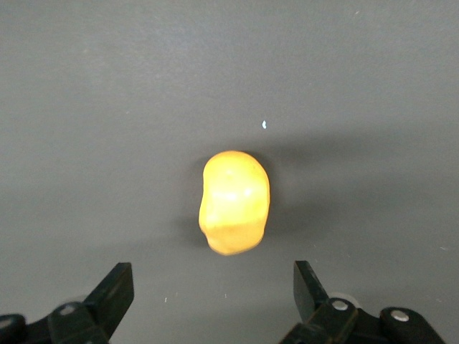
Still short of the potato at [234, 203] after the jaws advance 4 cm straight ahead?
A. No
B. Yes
B
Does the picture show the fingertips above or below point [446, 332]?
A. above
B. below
A
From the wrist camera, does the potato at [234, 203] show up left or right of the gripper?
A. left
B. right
B
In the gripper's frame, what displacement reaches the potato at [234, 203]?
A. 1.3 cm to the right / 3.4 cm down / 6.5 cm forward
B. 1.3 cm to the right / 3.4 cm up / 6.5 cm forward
B
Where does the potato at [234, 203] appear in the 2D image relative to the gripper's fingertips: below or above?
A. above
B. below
A
